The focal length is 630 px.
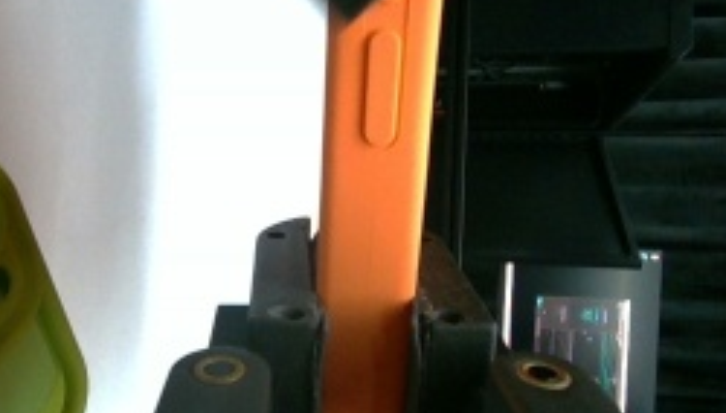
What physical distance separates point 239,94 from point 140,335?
0.13m

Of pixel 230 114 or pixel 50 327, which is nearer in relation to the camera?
pixel 50 327

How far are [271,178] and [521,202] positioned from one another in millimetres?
1389

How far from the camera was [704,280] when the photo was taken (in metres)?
2.02

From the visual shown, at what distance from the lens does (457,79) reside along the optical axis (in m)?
1.21

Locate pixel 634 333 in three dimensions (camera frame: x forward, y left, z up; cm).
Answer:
(162.3, -65.4, -31.0)

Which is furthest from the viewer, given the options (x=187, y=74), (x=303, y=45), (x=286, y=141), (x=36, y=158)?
(x=303, y=45)

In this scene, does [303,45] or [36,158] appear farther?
[303,45]

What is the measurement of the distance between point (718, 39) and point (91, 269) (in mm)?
2233

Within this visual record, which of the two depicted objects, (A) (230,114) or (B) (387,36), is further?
(A) (230,114)

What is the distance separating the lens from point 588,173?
1689mm

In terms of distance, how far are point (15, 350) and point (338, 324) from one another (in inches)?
3.07

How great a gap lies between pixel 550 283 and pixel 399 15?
5.210 feet

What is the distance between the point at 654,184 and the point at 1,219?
84.28 inches

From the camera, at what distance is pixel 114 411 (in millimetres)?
177

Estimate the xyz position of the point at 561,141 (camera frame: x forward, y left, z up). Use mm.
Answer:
(1762, -520, 172)

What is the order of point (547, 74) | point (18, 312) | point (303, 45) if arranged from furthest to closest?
1. point (547, 74)
2. point (303, 45)
3. point (18, 312)

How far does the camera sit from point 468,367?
0.08 meters

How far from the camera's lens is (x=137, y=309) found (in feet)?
0.62

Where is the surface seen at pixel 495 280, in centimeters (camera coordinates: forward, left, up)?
(159.1, -31.7, -18.2)

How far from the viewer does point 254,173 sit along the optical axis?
300 mm

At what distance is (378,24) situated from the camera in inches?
3.00

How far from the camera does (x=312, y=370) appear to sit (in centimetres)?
7.6
